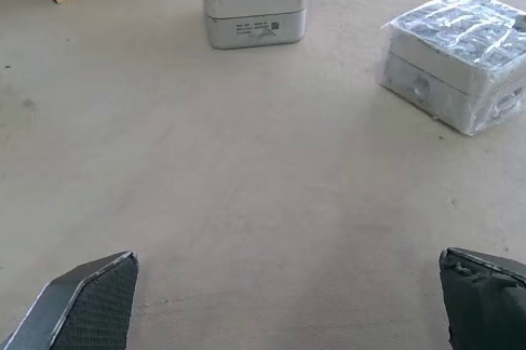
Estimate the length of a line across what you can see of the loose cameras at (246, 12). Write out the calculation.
Real size ≈ 4.1 cm
Opposite edges: (204, 12), (306, 12)
Size in the image = 306 - 204 = 102 px
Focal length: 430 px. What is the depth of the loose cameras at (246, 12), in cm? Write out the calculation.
Depth = focal length × real size / size in the image = 430 × 4.1 / 102 = 17.3 cm
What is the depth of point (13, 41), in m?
0.18
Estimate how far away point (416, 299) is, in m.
0.11
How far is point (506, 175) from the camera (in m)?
0.14
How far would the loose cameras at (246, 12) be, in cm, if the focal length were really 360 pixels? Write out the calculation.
Depth = focal length × real size / size in the image = 360 × 4.1 / 102 = 14.5 cm
